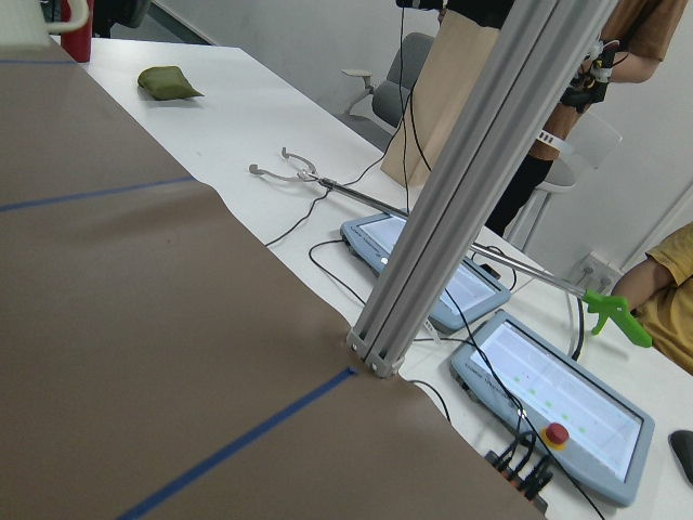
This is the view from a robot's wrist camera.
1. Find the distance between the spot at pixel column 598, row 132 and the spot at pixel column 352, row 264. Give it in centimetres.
140.6 centimetres.
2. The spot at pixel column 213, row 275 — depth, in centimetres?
61.9 centimetres.
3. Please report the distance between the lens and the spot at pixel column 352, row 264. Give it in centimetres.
91.5 centimetres.
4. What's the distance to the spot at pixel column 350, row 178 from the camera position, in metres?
1.183 metres.
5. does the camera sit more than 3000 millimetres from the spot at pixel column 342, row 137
No.
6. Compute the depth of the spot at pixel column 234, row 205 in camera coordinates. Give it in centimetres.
93.7 centimetres.
